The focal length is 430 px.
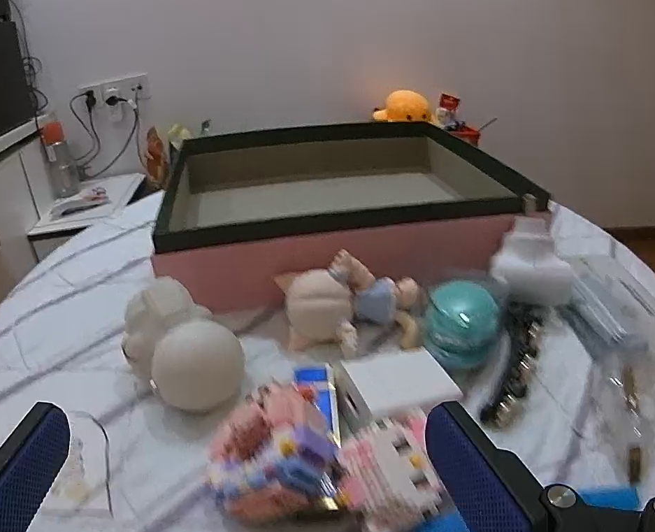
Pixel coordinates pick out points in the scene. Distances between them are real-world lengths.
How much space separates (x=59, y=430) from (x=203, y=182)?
39.2 centimetres

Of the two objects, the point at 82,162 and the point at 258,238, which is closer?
the point at 258,238

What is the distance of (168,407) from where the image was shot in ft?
0.647

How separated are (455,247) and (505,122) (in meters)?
1.492

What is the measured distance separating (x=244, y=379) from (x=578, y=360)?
0.640 ft

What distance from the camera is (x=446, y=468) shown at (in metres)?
0.098

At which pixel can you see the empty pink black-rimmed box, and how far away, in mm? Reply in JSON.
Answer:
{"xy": [324, 243], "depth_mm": 261}

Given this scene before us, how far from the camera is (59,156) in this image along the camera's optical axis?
3.895 feet

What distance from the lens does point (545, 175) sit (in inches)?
65.35

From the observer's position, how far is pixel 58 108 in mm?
1213

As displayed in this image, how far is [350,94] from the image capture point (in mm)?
1391

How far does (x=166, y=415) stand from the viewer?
0.632ft

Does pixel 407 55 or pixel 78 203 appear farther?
pixel 407 55

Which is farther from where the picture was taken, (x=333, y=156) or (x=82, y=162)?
(x=82, y=162)

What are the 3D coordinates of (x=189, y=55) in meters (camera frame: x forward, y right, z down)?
(1.232, -0.421, -0.692)

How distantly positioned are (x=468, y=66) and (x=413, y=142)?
116.2cm

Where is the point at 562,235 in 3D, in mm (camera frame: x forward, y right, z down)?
(351, 216, -28)

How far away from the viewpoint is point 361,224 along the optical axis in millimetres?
261
